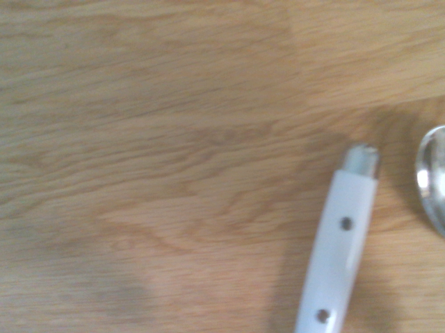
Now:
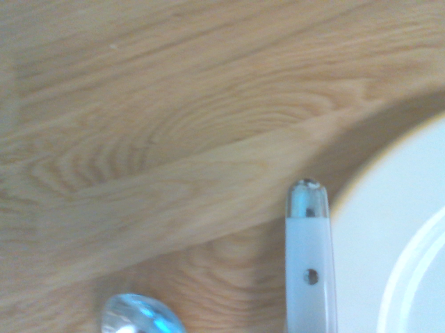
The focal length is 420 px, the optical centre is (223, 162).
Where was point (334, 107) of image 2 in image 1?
out of view
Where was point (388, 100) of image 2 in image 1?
out of view
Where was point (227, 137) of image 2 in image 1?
out of view
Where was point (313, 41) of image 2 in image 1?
out of view
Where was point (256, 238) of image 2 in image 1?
out of view
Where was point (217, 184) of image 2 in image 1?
out of view
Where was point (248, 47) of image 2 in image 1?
out of view
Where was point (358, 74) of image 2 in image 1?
out of view
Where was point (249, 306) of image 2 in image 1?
out of view
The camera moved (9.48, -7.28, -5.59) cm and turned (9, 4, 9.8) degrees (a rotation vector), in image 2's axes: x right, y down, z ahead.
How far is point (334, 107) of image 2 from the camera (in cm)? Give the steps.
Same point in image 1: out of view, so can't triangulate
Depth by eye ≈ 25.2 cm
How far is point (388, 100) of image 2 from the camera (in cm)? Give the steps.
Same point in image 1: out of view, so can't triangulate
Depth by eye ≈ 25.1 cm
